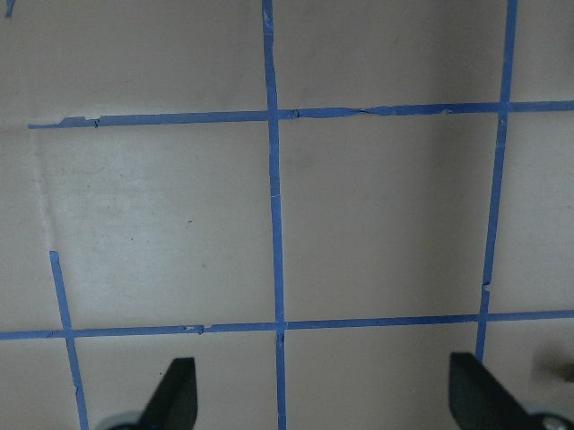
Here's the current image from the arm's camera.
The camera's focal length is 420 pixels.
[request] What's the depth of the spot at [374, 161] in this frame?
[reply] 0.442m.
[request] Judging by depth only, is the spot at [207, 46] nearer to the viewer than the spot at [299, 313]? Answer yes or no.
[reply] Yes.
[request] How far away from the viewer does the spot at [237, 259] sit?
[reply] 0.467m.
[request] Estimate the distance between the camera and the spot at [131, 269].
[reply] 0.468m.
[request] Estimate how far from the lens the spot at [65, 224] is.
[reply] 0.453m.
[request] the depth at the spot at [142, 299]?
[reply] 0.477m.
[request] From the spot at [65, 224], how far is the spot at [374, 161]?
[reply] 0.341m.
